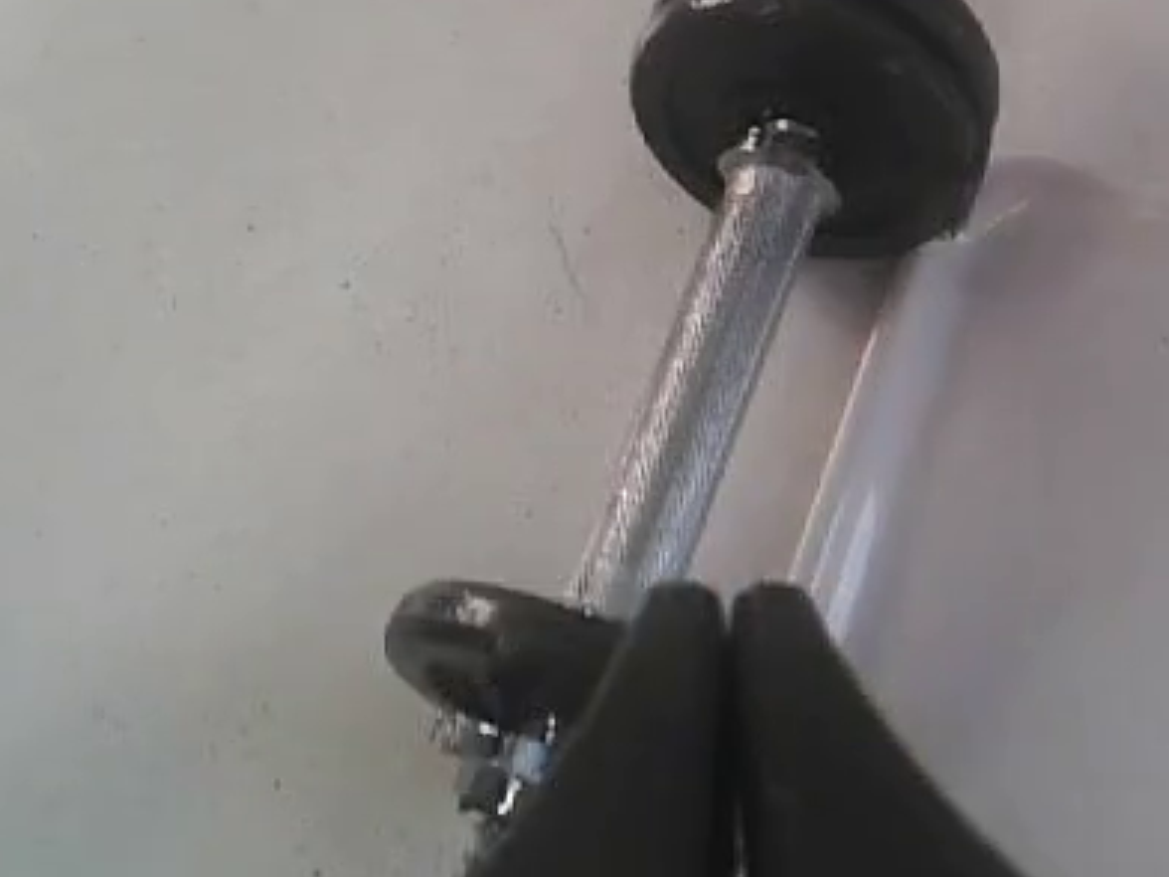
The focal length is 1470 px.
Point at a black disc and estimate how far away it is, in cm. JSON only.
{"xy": [738, 52], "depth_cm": 34.4}
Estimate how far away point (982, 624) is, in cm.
38.9
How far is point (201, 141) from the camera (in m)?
0.471
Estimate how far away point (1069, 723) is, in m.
0.377
